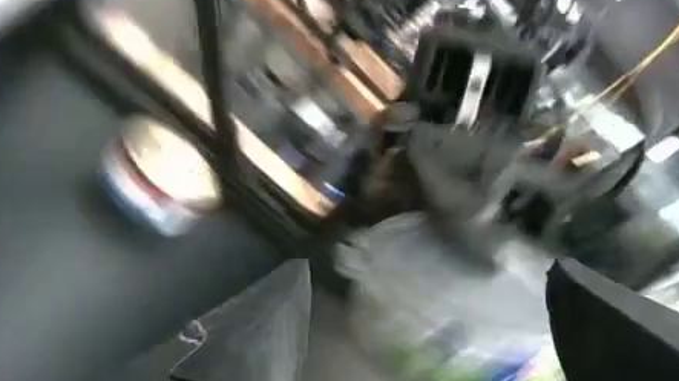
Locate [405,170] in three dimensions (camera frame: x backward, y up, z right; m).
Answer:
(-0.266, 0.011, 0.036)

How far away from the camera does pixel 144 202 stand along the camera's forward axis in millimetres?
420

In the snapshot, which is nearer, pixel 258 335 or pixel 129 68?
pixel 258 335

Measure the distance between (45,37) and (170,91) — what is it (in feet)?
0.412

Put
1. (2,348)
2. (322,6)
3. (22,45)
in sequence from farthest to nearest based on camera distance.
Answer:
(322,6) → (22,45) → (2,348)

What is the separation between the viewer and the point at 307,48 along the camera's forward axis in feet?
5.143

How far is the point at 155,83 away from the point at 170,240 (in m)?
0.227

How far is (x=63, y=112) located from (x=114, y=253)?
16.1 centimetres

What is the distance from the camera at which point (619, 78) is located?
2958mm

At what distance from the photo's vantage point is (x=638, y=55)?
2934 mm

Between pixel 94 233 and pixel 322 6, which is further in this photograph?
pixel 322 6

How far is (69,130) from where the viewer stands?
452 millimetres

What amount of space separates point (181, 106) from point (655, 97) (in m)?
3.204

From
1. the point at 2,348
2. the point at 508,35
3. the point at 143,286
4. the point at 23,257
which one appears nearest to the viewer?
the point at 508,35

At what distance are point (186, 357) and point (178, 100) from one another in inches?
22.12

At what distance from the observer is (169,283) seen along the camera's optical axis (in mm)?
402

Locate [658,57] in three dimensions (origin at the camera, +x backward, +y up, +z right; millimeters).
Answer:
(-2874, 820, 1953)

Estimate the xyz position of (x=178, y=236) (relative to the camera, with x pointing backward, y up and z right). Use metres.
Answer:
(-0.451, -0.040, -0.139)

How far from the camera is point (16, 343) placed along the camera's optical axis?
288 millimetres

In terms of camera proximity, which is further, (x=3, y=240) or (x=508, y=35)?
(x=3, y=240)

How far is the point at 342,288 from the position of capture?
1.917 ft

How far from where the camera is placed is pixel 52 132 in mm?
437

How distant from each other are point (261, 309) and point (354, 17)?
1.688 metres
